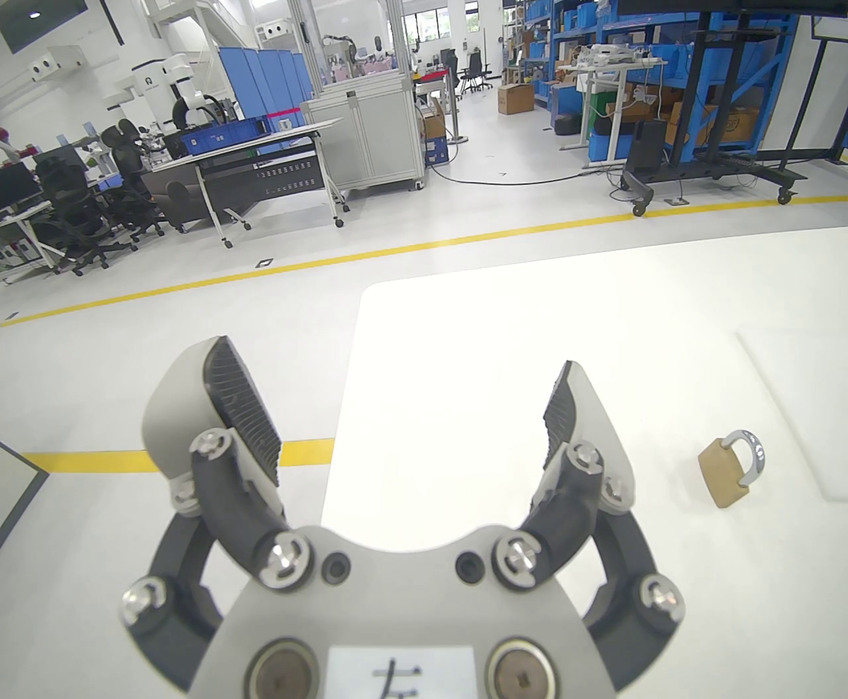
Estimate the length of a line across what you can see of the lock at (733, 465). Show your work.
True size ≈ 4.2 cm
Opposite edges: (721, 438), (747, 493)
Size in pixels = √((747 − 721)² + (493 − 438)²) = 61 px
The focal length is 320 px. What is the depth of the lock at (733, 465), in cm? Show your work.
Depth = focal length × true size ÷ size in pixels = 320 × 4.2 ÷ 61 = 22.0 cm
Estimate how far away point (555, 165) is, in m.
2.854
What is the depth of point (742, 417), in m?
0.275
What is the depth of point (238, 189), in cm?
261.3
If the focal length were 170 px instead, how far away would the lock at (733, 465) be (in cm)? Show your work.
Depth = focal length × true size ÷ size in pixels = 170 × 4.2 ÷ 61 = 11.7 cm
